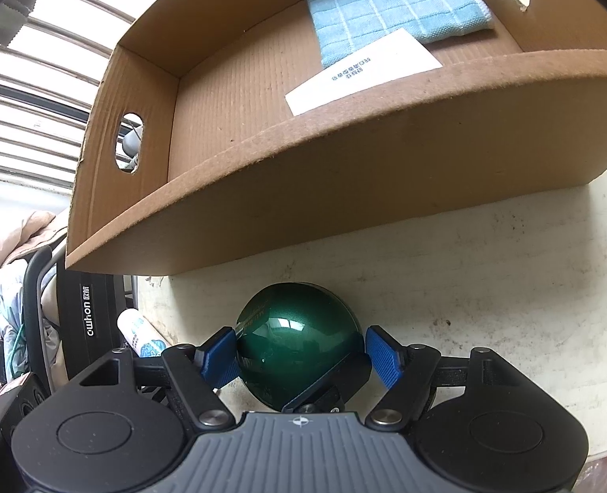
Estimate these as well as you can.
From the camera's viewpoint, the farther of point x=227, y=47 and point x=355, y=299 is point x=227, y=47.
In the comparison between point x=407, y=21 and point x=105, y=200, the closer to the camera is point x=407, y=21.
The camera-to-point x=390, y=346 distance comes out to 3.9 in.
